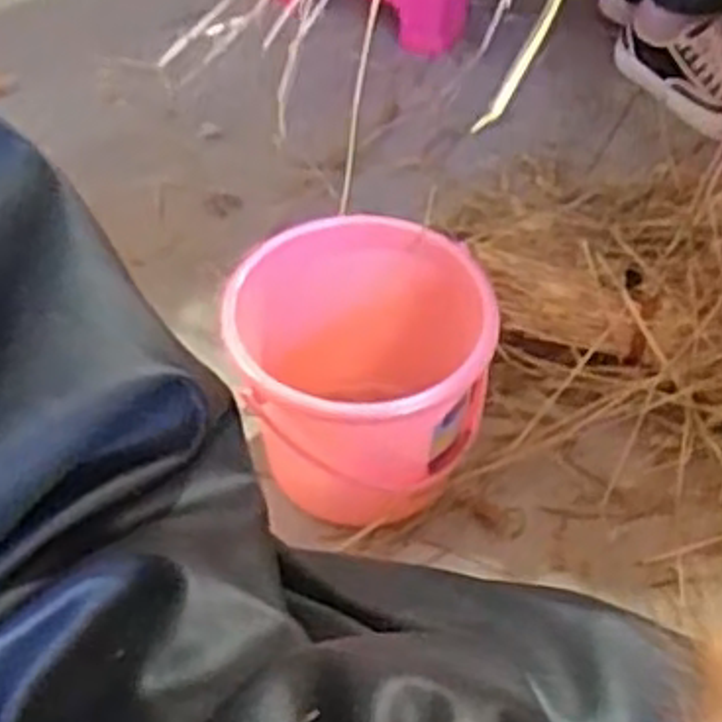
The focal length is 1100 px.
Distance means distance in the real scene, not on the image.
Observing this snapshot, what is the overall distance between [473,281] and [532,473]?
0.673ft

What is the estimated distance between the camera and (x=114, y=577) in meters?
0.31

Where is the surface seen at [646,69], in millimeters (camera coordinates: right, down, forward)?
(359, -356, 1420)

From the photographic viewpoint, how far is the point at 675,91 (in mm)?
1408

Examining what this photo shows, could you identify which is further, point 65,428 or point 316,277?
point 316,277

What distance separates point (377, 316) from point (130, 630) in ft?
2.44

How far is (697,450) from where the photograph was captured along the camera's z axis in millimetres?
1029

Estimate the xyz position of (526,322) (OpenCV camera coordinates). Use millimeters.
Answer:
(164, -35, 1091)

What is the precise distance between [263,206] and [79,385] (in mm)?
1008

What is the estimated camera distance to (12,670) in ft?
0.98

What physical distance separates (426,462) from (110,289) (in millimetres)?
592

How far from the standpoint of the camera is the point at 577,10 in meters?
1.54

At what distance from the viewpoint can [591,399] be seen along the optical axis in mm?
1061

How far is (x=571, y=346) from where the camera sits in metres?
1.08

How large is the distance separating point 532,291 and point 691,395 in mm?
184

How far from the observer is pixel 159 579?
306 millimetres

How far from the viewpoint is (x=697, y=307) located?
1.04 meters

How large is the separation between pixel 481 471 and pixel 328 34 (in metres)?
0.74

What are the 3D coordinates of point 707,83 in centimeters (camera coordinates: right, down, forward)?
(42.6, -33.4, 138.6)
